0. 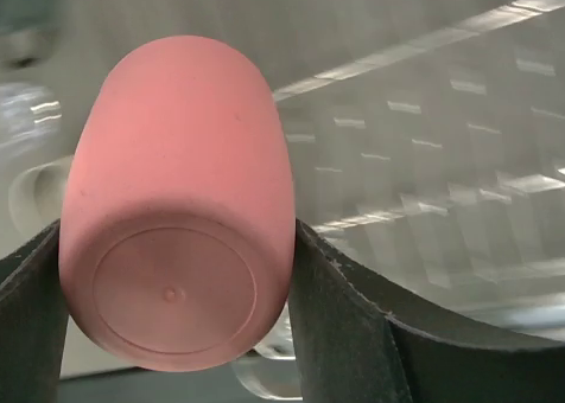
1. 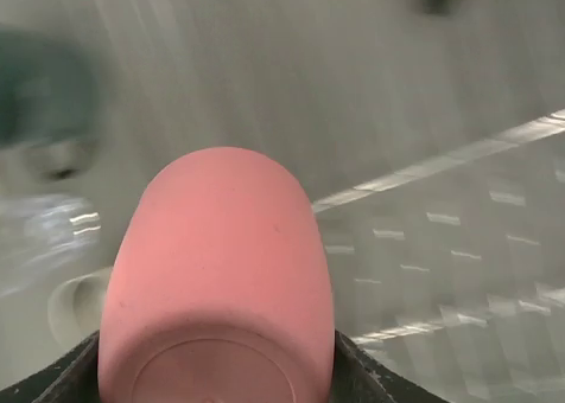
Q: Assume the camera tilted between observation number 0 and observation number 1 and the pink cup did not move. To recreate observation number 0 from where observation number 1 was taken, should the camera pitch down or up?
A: down
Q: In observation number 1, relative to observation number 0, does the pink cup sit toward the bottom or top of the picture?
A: bottom
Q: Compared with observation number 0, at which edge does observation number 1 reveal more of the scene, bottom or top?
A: top
